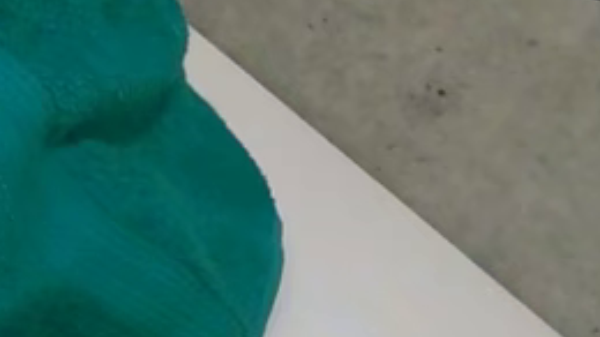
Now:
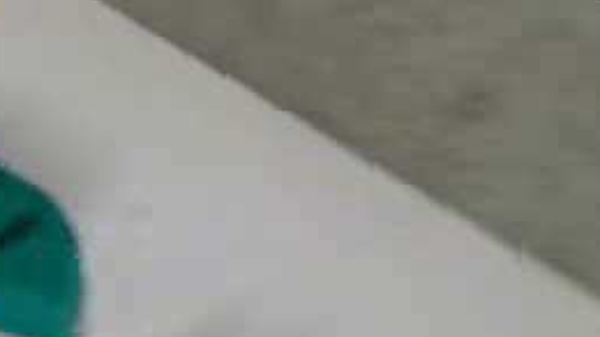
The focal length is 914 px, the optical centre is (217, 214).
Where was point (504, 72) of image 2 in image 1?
[467, 74]
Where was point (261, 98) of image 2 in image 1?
[230, 62]
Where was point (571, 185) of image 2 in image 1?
[513, 191]
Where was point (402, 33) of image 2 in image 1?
[376, 21]
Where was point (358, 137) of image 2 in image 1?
[318, 115]
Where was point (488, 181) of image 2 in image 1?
[436, 175]
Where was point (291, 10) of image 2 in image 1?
out of view
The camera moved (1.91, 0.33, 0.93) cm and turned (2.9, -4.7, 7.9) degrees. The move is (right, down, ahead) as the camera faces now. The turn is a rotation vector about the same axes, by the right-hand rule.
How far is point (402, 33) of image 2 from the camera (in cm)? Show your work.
Match in image 1: (376, 21)
Lens distortion: small
With the camera's turn undone = (376, 21) rotated by (-2.9, 4.7, -7.9) degrees = (427, 41)
Disparity in x = 427 - 402 = 25 px
Pixels from centre = 427 - 217 = 210 px
Depth = (focal length * move right - pixels from centre * move ahead) / disparity = (914 * 1.91 - 210 * 0.93) / 25 = (1745.74 - 195.3) / 25 = 1550.44 / 25 = 62.0 cm
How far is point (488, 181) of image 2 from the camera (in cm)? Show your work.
Match in image 1: (436, 175)
Lens distortion: small
With the camera's turn undone = (436, 175) rotated by (-2.9, 4.7, -7.9) degrees = (512, 185)
Disparity in x = 512 - 488 = 24 px
Pixels from centre = 512 - 217 = 295 px
Depth = (focal length * move right - pixels from centre * move ahead) / disparity = (914 * 1.91 - 295 * 0.93) / 24 = (1745.74 - 274.35) / 24 = 1471.39 / 24 = 61.3 cm
